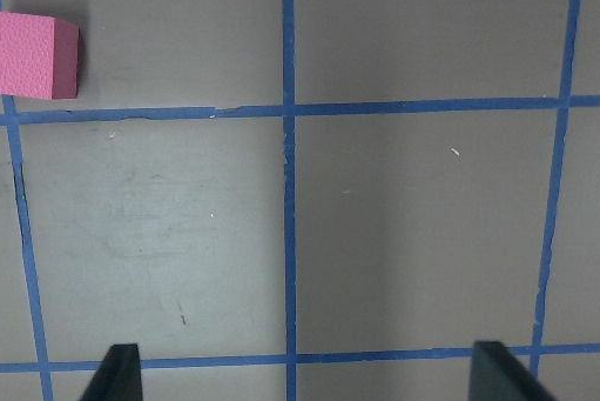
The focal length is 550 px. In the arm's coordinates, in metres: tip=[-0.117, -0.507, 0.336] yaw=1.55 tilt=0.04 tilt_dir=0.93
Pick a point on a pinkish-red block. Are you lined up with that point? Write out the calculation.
Pinkish-red block: at (24, 52)
Spot straight below the gripper: (273, 172)
Offset right in the picture ≈ -0.184 m
Offset up in the picture ≈ 0.104 m
Picture right, in the arm's axes = (cos(yaw), sin(yaw)) = (cos(1.55), sin(1.55)) = (0.021, 1.000)
Picture up, in the arm's axes = (-sin(yaw), cos(yaw)) = (-1.000, 0.021)
Move = offset right × picture right + offset up × picture up = -0.184 × (0.021, 1.000) + 0.104 × (-1.000, 0.021) = (-0.108, -0.182) m
Goal = tip + move = (-0.117, -0.507) + (-0.108, -0.182) = (-0.225, -0.689) m
Length of the move = √((-0.108)² + (-0.182)²) = 0.212 m
Lined up (within 0.02 m)? 0.212 ≥ 0.02, so no
